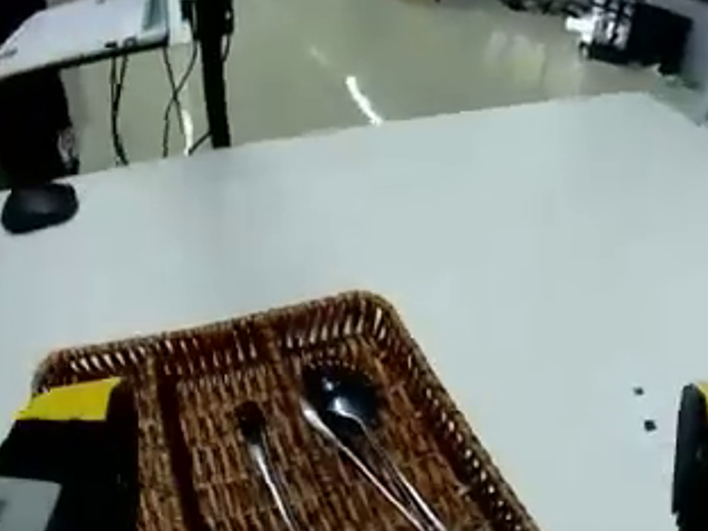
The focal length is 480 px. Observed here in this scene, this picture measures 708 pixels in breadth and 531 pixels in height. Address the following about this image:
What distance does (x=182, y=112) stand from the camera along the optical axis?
2615mm

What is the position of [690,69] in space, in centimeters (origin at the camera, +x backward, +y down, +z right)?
(-315.4, -160.2, 294.2)

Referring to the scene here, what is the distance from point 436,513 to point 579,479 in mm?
99

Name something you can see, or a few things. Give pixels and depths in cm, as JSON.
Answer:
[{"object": "fork", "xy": [273, 484], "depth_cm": 27.0}, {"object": "basket", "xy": [205, 386], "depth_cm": 32.5}, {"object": "spoon", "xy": [395, 489], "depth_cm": 27.3}]

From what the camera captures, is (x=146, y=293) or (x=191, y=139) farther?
(x=191, y=139)

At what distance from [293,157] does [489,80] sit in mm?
2924

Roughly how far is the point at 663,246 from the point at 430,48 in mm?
3537

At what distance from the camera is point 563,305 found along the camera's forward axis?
1.292 feet

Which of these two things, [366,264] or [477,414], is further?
[366,264]

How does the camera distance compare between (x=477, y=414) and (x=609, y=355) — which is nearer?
(x=477, y=414)

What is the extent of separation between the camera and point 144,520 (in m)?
0.246

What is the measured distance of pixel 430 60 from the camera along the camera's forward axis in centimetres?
335.8

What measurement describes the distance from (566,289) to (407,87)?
109.40 inches

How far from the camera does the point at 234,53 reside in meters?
3.382

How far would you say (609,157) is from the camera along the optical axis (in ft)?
1.940

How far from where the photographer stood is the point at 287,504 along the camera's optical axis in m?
0.262

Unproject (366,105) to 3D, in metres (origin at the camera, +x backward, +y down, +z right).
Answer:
(-2.702, -0.938, 0.067)

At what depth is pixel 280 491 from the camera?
0.268 metres
